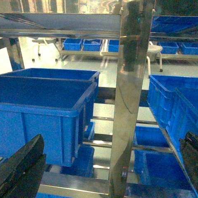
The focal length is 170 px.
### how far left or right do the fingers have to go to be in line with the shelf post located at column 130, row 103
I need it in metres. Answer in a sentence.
The side-to-side move that centers the gripper on the shelf post located at column 130, row 103 is 0.042 metres to the right.

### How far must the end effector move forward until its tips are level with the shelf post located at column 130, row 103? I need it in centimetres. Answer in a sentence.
The fingertips would draw level with the shelf post located at column 130, row 103 after a forward move of 14.8 centimetres.

